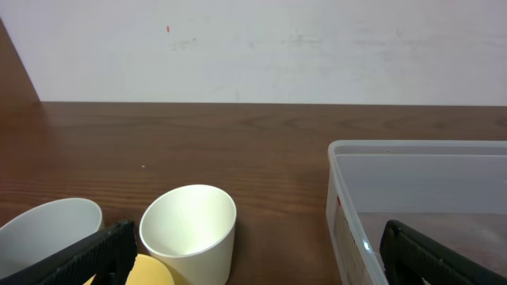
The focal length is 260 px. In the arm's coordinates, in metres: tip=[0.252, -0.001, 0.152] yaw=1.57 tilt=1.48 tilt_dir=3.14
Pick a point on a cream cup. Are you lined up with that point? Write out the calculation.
Cream cup: at (191, 230)
Spot straight below the gripper: below the image
Gap right in the image: about -0.061 m
Gap up in the image: about 0.106 m
Image right, in the arm's axes = (cos(yaw), sin(yaw)) = (cos(1.57), sin(1.57)) = (0.001, 1.000)
Image up, in the arm's axes = (-sin(yaw), cos(yaw)) = (-1.000, 0.001)
Move = gap right * image right + gap up * image up = -0.061 * (0.001, 1.000) + 0.106 * (-1.000, 0.001) = (-0.106, -0.061) m
New position = tip + move = (0.252, -0.001) + (-0.106, -0.061) = (0.146, -0.062) m
Distance to move = sqrt((-0.106)^2 + (-0.061)^2) = 0.122 m
Lined up (within 0.02 m)? 0.122 >= 0.02, so no
